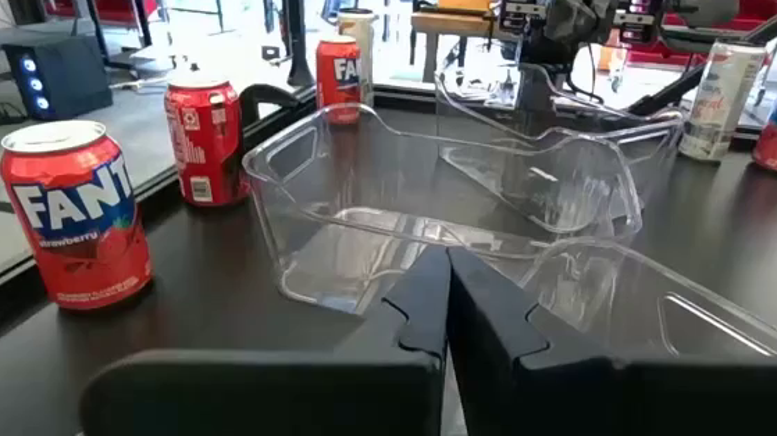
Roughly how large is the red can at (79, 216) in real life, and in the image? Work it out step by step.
Actual size ≈ 12.3 cm
Endpoints: (48, 124), (108, 303)
Size in the image = √((108 − 48)² + (303 − 124)²) = 189 px
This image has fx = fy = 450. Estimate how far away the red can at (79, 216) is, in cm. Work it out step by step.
Distance from the camera = focal length × actual size / size in the image = 450 × 12.3 / 189 = 29.3 cm
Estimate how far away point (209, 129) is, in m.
0.41
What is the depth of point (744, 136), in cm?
62.3
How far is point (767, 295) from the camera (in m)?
0.34
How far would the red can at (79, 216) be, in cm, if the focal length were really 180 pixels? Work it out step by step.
Distance from the camera = focal length × actual size / size in the image = 180 × 12.3 / 189 = 11.7 cm
